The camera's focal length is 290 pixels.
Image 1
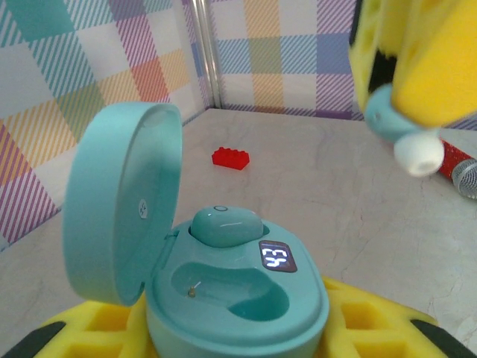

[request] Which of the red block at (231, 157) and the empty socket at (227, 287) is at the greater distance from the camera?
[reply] The red block is more distant.
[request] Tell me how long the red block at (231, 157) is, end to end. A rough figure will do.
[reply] Roughly 72 mm.
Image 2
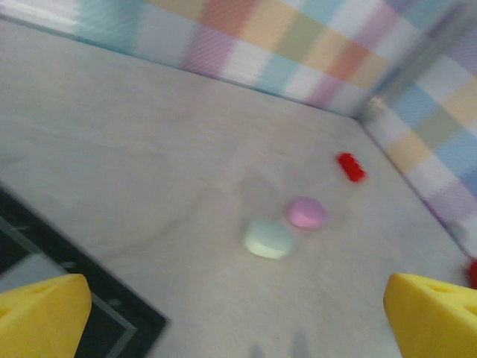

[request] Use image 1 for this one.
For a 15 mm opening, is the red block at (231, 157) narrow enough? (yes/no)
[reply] No
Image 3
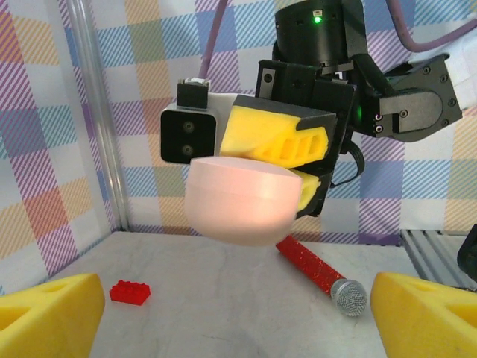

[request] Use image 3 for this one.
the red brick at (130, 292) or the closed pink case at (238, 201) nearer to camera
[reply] The closed pink case is closer to the camera.
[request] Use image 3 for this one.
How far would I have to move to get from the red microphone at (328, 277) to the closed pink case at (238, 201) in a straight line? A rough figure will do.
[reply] Best guess: 418 mm.
